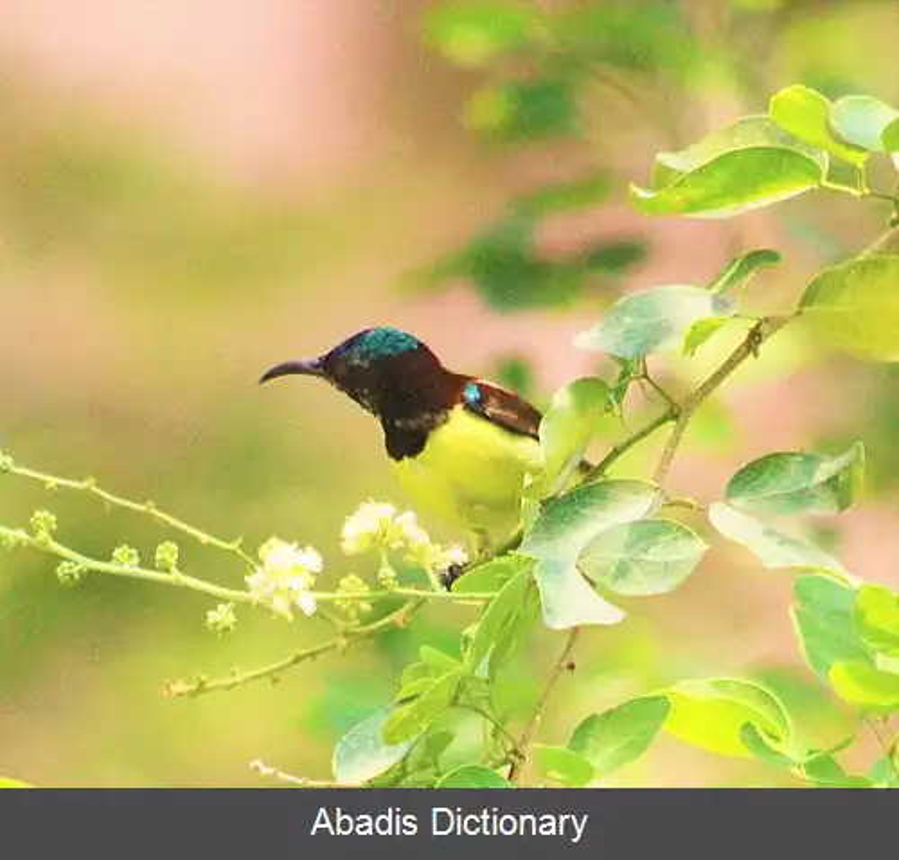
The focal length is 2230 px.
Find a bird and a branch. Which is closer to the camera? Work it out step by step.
Bird: pixel (439, 427), depth ≈ 55.1 cm
Branch: pixel (292, 659), depth ≈ 41.1 cm
Depths: 41.1 < 55.1
Answer: branch
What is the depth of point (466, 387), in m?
0.562
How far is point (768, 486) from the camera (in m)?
0.385
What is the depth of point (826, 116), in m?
0.375
